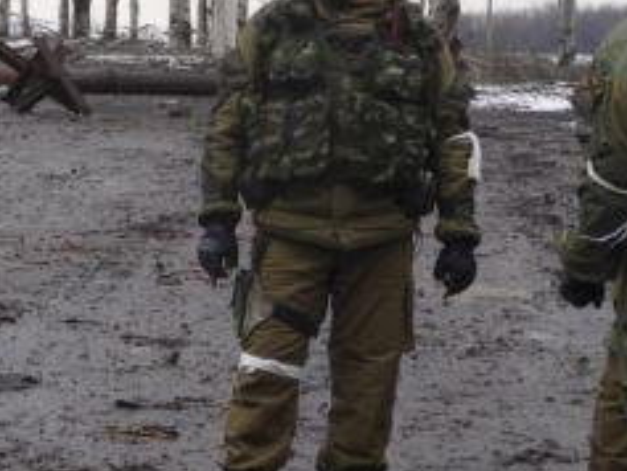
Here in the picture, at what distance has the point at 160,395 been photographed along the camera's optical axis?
6.71 m

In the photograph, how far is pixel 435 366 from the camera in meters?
7.39

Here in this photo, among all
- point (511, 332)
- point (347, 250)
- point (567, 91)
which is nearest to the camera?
point (347, 250)

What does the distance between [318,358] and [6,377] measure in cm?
126

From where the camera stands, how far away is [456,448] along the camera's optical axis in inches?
238

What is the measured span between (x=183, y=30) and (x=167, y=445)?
2943 cm

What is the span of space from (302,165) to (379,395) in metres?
0.62

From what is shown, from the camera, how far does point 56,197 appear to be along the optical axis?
12.8 meters

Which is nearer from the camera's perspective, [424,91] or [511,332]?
[424,91]

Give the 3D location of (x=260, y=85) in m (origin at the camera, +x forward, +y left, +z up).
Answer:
(4.74, 0.13, 0.38)

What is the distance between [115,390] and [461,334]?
1870mm

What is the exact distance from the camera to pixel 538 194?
1331 cm

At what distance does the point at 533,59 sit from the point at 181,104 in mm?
11663

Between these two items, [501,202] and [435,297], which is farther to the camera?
[501,202]

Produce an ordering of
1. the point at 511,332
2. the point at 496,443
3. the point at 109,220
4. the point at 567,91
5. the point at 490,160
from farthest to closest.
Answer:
the point at 567,91, the point at 490,160, the point at 109,220, the point at 511,332, the point at 496,443

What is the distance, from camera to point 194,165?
49.6 ft

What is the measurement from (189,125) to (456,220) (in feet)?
47.4

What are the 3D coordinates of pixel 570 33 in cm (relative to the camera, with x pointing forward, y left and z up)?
(3049, -409, 325)

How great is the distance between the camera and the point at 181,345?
767 cm

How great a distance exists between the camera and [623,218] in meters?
4.23

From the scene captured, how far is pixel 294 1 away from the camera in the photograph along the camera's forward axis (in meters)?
4.71

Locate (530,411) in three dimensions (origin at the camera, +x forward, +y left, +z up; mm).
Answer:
(6617, -742, -605)

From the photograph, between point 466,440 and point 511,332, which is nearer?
point 466,440
